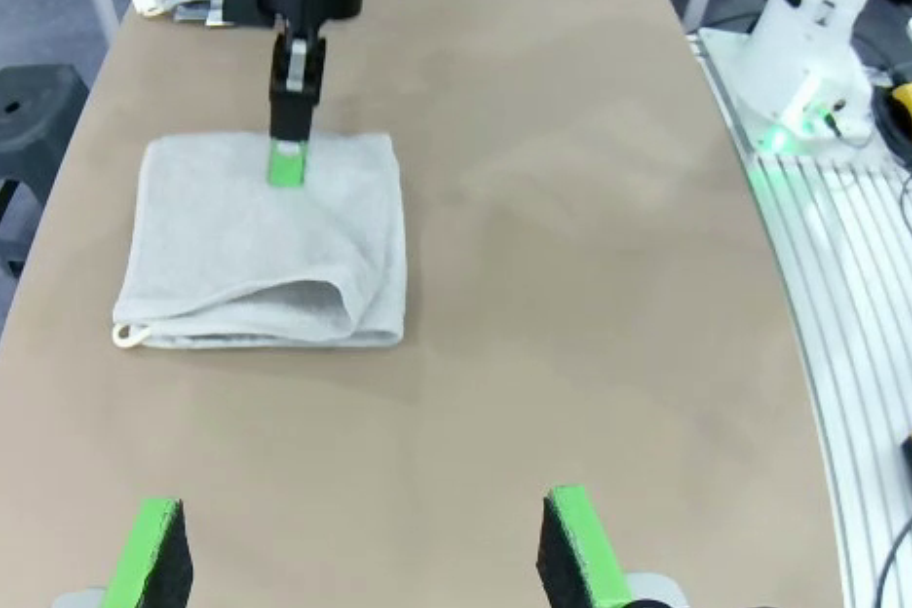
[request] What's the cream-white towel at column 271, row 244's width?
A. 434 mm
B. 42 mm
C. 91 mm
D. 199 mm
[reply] D. 199 mm
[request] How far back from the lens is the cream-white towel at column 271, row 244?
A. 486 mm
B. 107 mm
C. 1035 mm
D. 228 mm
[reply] A. 486 mm
